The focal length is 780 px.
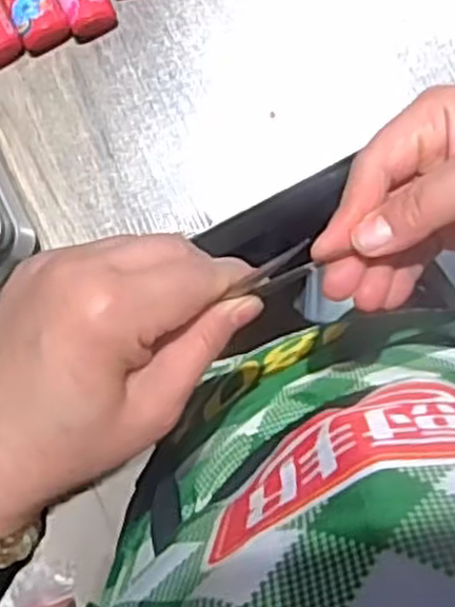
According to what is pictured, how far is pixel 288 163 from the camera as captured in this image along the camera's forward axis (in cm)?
54.5

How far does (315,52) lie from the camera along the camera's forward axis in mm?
549

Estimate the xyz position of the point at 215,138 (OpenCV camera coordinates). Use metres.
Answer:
(-0.009, -0.119, 0.553)

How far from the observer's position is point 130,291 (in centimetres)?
29.3

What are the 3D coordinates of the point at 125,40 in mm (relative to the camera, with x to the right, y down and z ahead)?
(-76, -194, 558)

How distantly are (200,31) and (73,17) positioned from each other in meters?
0.093

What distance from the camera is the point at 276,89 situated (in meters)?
0.551

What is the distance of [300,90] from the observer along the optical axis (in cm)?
54.9

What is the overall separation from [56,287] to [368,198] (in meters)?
0.127

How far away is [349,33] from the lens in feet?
1.795

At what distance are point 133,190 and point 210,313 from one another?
0.824ft

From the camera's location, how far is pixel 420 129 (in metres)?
0.311

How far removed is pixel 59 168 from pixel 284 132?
0.538 ft

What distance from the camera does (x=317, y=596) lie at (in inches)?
9.15

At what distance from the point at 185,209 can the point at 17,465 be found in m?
0.281

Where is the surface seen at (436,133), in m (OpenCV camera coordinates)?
(0.086, -0.069, 0.310)

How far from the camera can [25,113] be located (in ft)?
1.850
